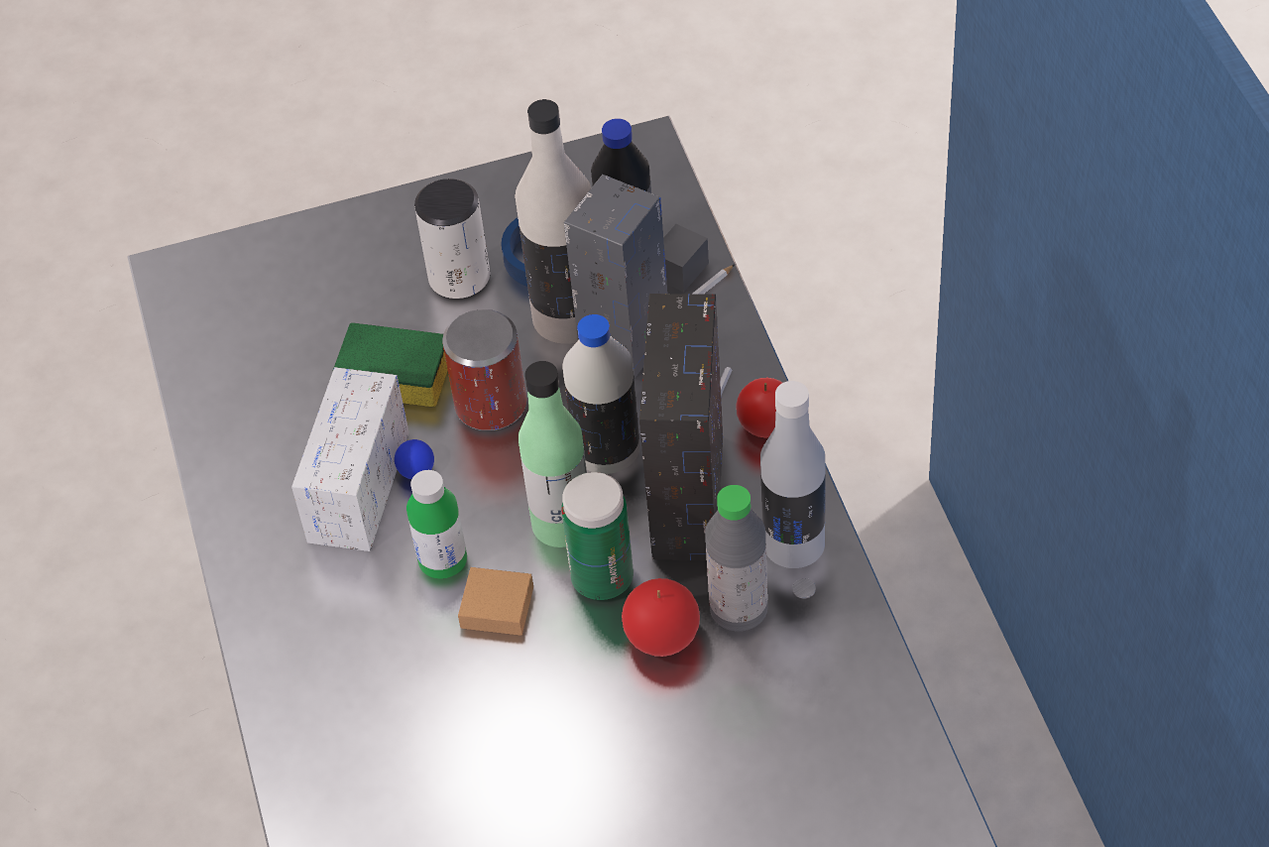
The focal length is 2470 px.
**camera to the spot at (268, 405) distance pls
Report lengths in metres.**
about 2.54 metres

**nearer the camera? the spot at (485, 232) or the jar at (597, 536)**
the jar at (597, 536)

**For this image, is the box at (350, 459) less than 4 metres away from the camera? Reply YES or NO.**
YES

